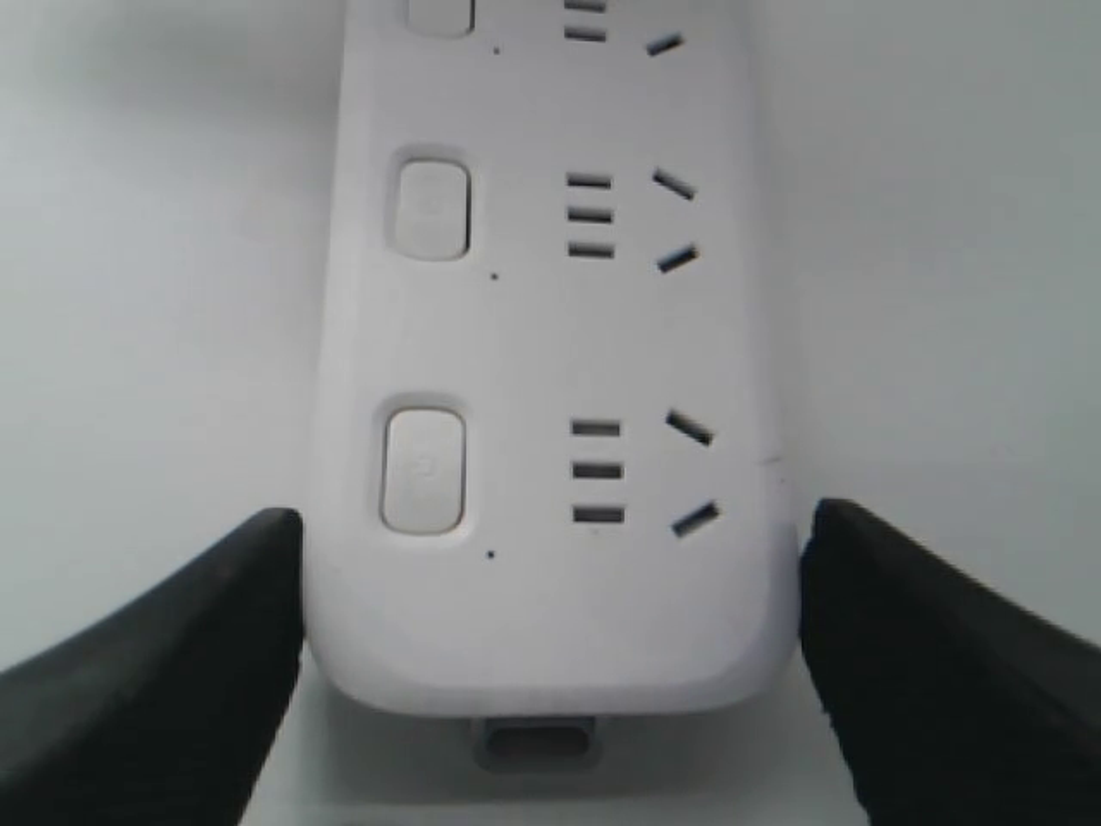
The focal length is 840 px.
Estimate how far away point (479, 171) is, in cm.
13.5
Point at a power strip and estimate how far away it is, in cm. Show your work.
Position in the image: (553, 532)
Edges: (322, 357), (764, 357)
Size in the image = 764 - 322 = 442 px
Real size ≈ 6.7 cm
Depth = focal length * real size / size in the image = 840 * 6.7 / 442 = 12.7 cm
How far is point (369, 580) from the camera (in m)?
0.10
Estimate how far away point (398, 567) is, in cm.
11.3
